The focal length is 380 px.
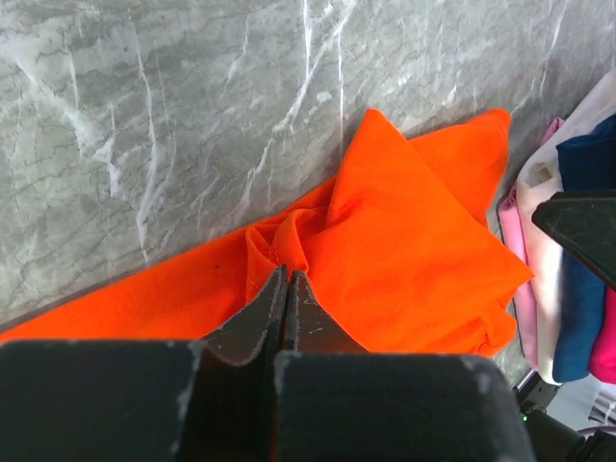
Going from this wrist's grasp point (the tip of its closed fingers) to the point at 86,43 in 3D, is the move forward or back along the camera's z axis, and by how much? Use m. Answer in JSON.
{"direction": "back", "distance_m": 0.019}

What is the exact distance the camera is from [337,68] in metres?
0.19

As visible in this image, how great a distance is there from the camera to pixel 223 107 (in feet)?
0.54

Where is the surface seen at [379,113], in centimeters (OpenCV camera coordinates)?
(3.8, -6.3, 19.6)

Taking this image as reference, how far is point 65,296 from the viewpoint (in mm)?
146

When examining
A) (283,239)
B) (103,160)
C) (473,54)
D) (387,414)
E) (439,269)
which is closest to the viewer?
(387,414)

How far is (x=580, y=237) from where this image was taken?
0.583 feet

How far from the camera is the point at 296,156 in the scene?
7.52 inches

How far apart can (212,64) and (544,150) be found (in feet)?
0.89

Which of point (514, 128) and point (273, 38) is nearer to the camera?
point (273, 38)

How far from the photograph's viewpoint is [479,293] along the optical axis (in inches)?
9.16

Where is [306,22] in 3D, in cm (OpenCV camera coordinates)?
(0.0, -9.9, 17.6)

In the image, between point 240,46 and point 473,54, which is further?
point 473,54

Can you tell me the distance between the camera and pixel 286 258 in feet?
0.54

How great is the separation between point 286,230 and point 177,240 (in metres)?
0.05

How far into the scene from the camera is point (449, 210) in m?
0.22

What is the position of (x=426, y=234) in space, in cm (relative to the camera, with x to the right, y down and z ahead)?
(6.9, 0.1, 21.6)

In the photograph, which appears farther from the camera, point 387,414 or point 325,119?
point 325,119

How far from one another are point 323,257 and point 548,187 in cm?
20.5

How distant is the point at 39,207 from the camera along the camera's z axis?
0.14 m

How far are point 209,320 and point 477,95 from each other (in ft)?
0.76

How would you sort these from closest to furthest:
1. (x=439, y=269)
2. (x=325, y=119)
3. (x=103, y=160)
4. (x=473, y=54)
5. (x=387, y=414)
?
(x=387, y=414)
(x=103, y=160)
(x=325, y=119)
(x=439, y=269)
(x=473, y=54)

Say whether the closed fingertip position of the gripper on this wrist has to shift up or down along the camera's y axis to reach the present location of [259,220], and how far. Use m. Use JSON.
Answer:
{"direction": "up", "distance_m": 0.024}

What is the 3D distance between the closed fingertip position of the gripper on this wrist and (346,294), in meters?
0.05

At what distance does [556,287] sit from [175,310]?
309 millimetres

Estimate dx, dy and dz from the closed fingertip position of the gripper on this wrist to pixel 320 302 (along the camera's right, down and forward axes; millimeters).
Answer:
(12, 14, 25)

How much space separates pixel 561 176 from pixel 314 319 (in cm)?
26.6
